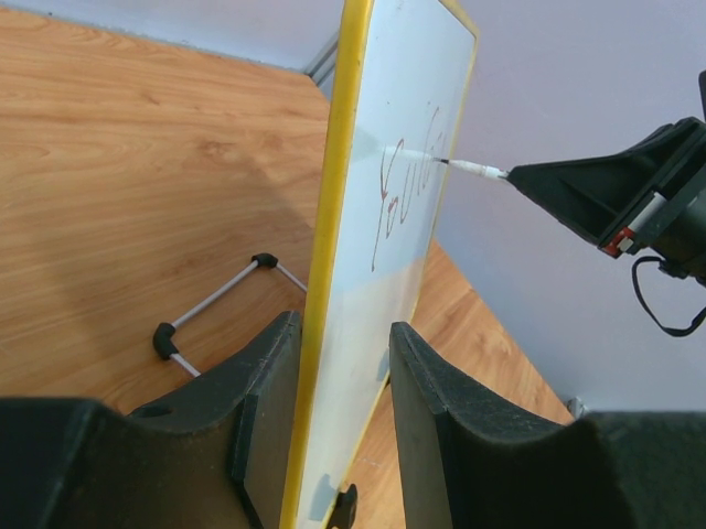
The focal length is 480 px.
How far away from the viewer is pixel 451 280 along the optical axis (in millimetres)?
711

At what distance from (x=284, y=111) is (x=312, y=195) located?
6.19 inches

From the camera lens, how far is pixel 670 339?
72.4 cm

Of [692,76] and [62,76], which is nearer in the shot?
[62,76]

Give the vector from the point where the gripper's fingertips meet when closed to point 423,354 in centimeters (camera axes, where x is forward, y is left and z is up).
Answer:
(-4.0, -2.0, -0.1)

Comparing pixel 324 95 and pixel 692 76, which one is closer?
pixel 692 76

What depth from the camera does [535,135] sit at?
733 mm

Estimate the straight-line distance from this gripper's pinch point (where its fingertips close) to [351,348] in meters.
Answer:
0.047

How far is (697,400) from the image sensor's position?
2.390 feet

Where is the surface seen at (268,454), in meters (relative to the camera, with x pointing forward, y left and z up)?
(0.093, 0.017, -0.038)

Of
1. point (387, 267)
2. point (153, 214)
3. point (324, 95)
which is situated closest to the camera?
point (387, 267)

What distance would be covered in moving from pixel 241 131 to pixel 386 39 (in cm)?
43.0

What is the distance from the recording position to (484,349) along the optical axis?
0.651m

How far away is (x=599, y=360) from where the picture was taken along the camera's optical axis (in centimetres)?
77.4

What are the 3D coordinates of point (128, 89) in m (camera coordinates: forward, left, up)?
(0.424, 0.203, 0.158)

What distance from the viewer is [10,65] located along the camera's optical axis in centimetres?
34.0

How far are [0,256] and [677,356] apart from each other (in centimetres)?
84.5

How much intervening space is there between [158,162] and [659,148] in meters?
0.375

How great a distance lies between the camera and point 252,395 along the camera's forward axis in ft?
0.272

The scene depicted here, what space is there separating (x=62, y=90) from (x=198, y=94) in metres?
0.162

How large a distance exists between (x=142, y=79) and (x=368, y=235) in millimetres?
385

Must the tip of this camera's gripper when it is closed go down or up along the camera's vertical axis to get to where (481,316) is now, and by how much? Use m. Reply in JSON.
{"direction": "down", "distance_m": 0.058}

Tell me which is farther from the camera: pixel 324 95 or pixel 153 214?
pixel 324 95

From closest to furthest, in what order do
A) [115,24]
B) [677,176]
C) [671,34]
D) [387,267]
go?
[387,267] < [677,176] < [115,24] < [671,34]

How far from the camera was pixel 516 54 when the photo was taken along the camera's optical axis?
2.354 feet

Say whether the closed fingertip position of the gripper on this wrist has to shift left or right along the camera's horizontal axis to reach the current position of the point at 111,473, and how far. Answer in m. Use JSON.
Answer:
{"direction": "left", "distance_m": 0.016}

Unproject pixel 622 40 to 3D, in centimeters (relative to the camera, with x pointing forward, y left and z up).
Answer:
(65.9, -37.1, 30.9)
